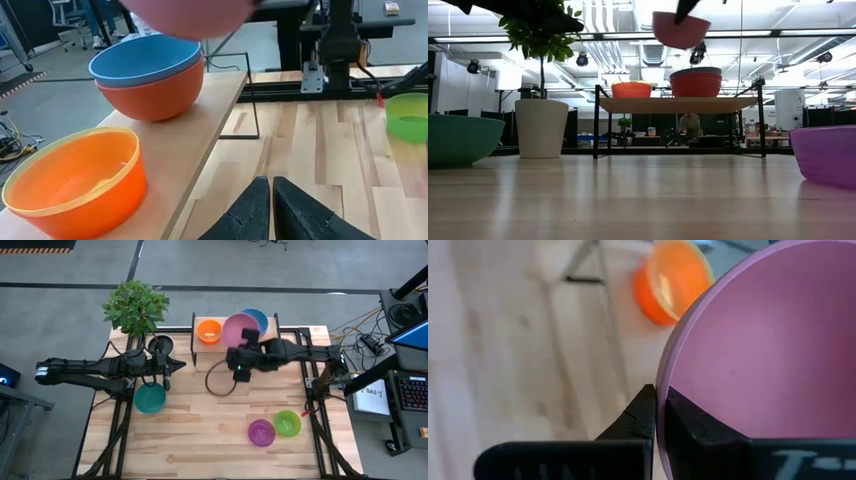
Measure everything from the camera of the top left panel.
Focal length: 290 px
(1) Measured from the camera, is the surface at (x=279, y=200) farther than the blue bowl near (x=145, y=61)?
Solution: no
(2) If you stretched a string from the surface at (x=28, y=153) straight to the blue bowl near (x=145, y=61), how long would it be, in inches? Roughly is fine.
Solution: 101 inches
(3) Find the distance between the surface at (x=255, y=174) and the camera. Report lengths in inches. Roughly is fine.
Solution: 20 inches
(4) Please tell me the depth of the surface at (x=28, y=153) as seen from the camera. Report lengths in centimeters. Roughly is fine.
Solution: 256 centimeters
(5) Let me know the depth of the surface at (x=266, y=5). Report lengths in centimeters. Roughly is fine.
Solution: 104 centimeters
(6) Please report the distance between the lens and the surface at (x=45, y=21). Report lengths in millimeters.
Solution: 5296 millimeters
